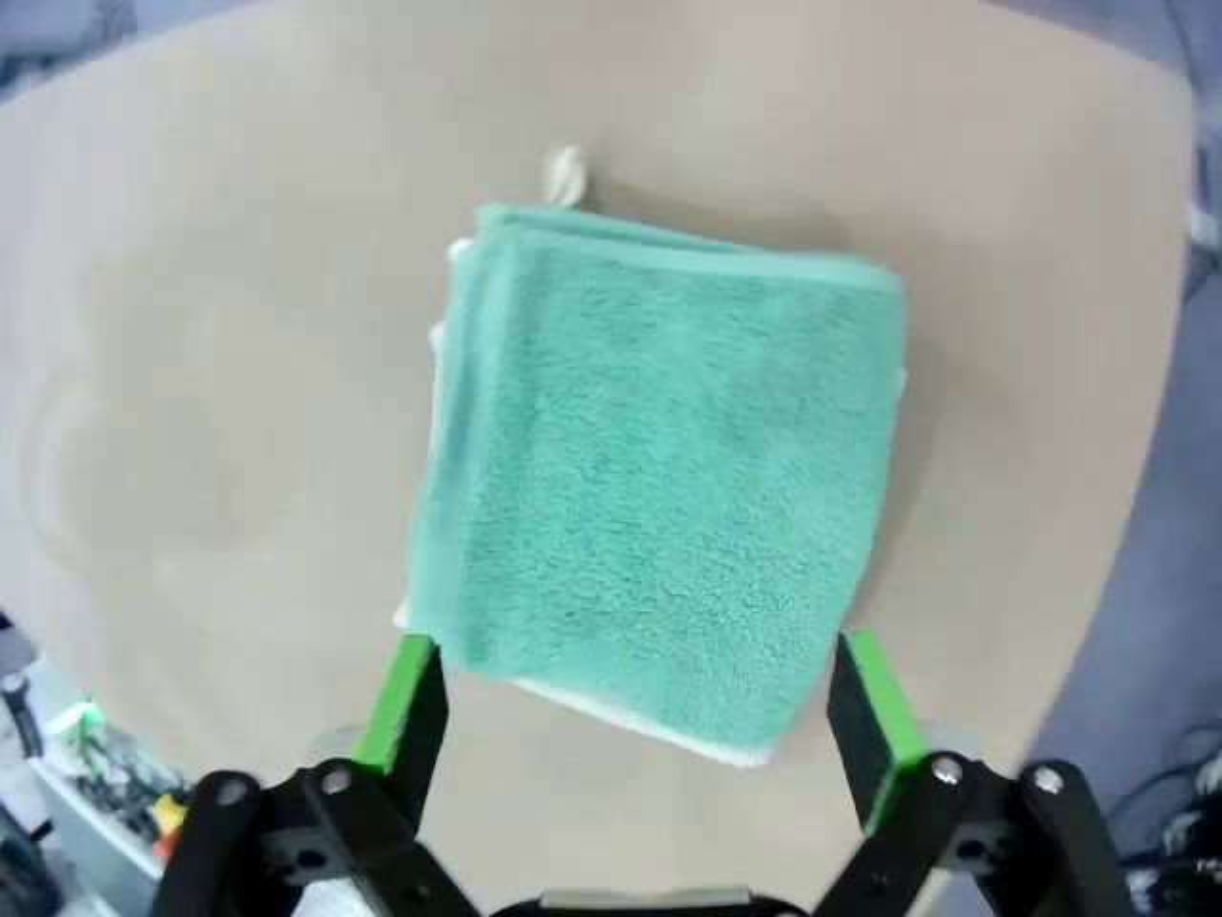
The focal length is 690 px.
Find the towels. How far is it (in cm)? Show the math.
Position in the image: (659, 554)
Edge pixels: (429, 450), (876, 525)
Size in the image = sqrt((876 - 429)^2 + (525 - 450)^2) = 453 px
Real size ≈ 17.4 cm
Depth = focal length * real size / size in the image = 690 * 17.4 / 453 = 26.5 cm
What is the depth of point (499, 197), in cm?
29.2
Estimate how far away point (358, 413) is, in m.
0.340
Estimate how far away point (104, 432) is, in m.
0.428
